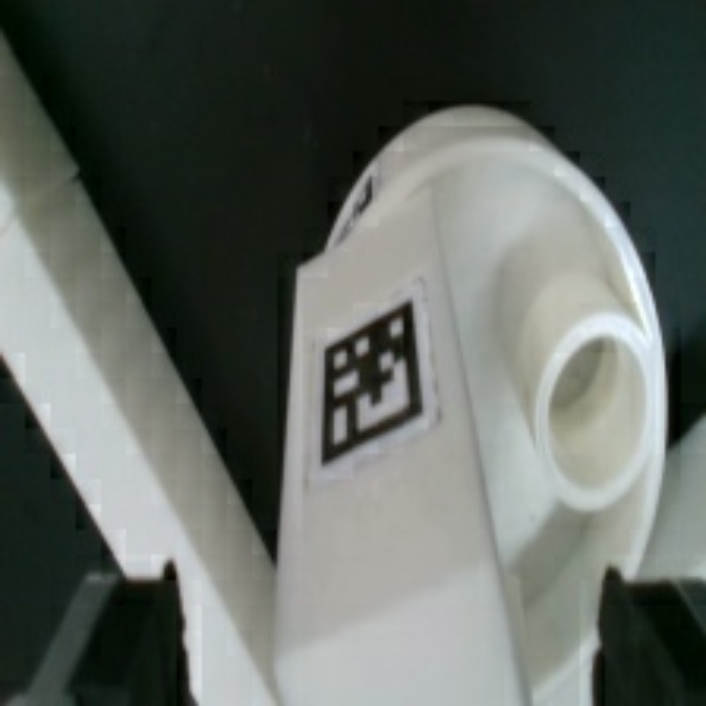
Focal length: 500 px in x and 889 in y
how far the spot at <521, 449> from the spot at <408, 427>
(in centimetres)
It comes to 8.2 centimetres.
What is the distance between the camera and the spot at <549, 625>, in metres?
0.164 metres.
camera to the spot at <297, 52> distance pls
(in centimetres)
That's 14.6 centimetres.
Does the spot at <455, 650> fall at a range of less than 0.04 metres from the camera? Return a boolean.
False
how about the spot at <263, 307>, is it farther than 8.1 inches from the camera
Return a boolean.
False
